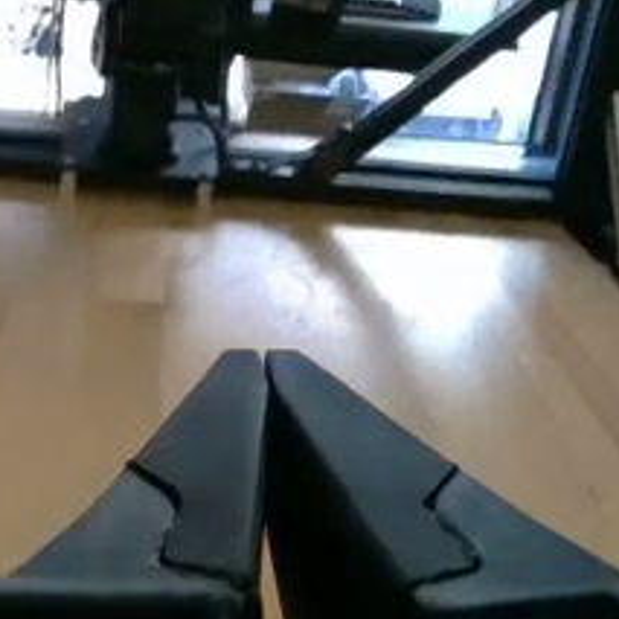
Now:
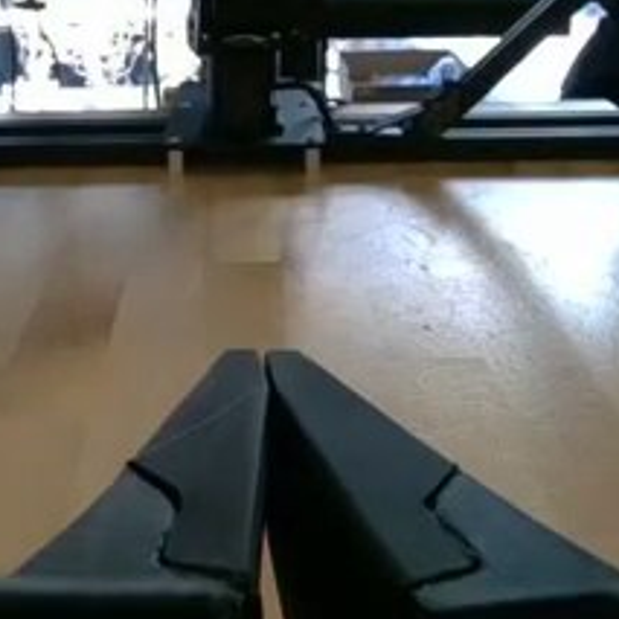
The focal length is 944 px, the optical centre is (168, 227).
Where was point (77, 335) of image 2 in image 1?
out of view
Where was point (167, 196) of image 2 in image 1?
[56, 219]
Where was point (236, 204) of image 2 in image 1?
[125, 234]
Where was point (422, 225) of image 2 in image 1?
[304, 273]
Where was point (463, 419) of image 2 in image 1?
hidden
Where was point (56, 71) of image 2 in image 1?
out of view
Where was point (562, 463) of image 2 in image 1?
hidden
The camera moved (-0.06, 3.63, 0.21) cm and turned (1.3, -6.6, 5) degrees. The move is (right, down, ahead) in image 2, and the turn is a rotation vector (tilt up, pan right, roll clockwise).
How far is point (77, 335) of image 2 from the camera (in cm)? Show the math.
Same point in image 1: out of view, so can't triangulate
Estimated depth ≈ 50.0 cm
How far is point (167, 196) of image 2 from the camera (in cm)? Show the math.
Same point in image 1: (56, 219)
Lens distortion: small
Corrected for the turn = (56, 219) rotated by (-1.3, 6.6, -5) degrees = (166, 245)
Shift in y = 245 - 196 = 49 px
Pixels from centre = 245 - 227 = 18 px
Depth = (focal length * move down - pixels from centre * move ahead) / shift = (944 * 3.63 - 18 * 0.21) / 49 = (3426.72 - 3.78) / 49 = 3422.94 / 49 = 69.9 cm
